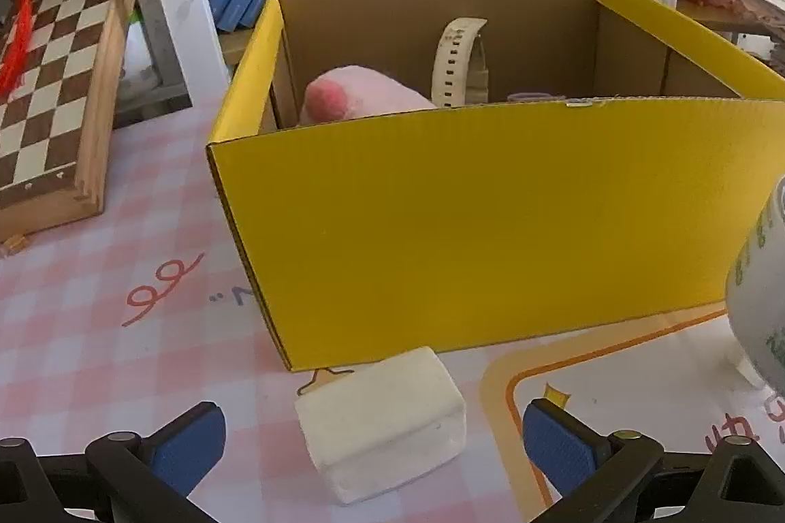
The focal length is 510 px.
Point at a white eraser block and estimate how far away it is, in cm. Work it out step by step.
Position in the image: (383, 424)
Opposite edges: (311, 456), (459, 392)
Size in pixels = √((459 - 311)² + (456 - 392)²) = 161 px
Real size ≈ 5.3 cm
Depth = focal length · real size / size in pixels = 510 · 5.3 / 161 = 16.8 cm
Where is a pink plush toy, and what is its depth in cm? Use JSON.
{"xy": [349, 92], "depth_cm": 25.2}
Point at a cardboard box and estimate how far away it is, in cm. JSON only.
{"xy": [444, 230], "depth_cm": 17.2}
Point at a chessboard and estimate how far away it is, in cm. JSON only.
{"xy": [32, 169], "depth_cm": 30.1}
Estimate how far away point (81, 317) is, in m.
0.264
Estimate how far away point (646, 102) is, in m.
0.139
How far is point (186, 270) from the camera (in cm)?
28.1
